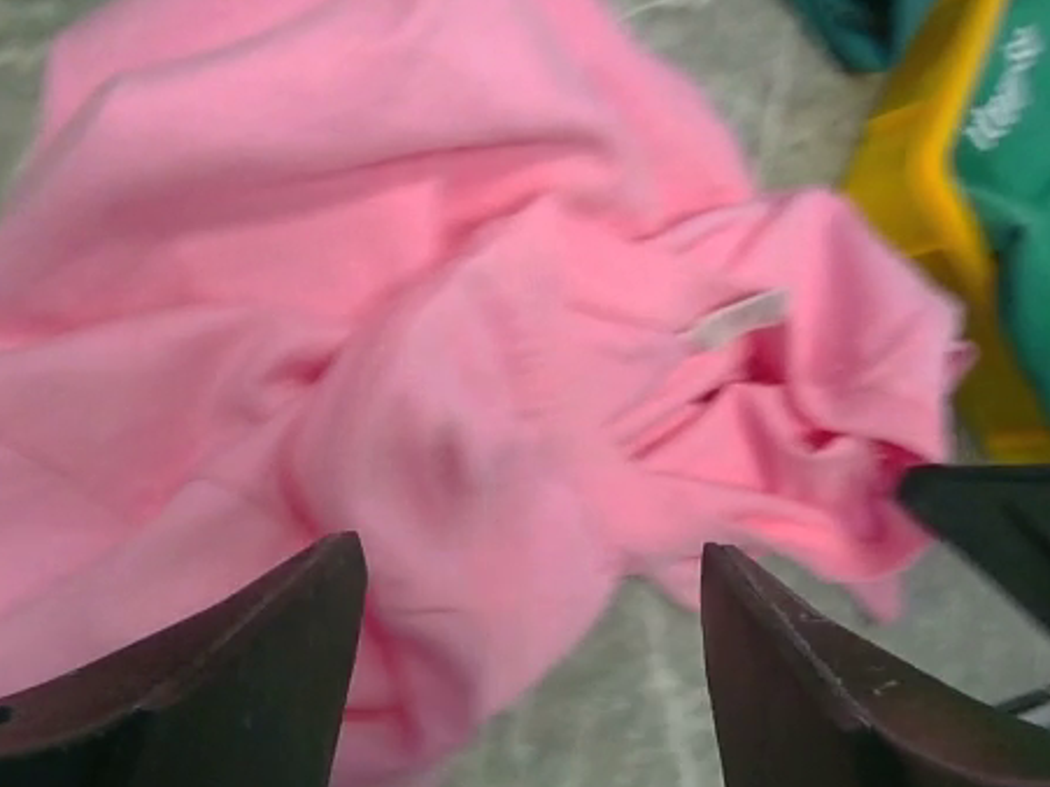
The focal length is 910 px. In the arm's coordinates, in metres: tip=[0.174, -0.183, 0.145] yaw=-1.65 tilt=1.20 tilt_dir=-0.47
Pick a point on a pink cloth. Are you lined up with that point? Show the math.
Pink cloth: pixel (371, 247)
Spot straight below the gripper: (209, 570)
Error right in the picture ≈ 0.018 m
Error up in the picture ≈ 0.082 m
Picture right, in the arm's axes = (cos(yaw), sin(yaw)) = (cos(-1.65), sin(-1.65)) = (-0.079, -0.997)
Picture up, in the arm's axes = (-sin(yaw), cos(yaw)) = (0.997, -0.079)
Move = error right × picture right + error up × picture up = 0.018 × (-0.079, -0.997) + 0.082 × (0.997, -0.079) = (0.080, -0.024) m
Target = tip + move = (0.174, -0.183) + (0.080, -0.024) = (0.254, -0.207) m
Distance to move = √(0.080² + (-0.024)²) = 0.084 m
Lined up (within 0.02 m)? 0.084 ≥ 0.02, so no
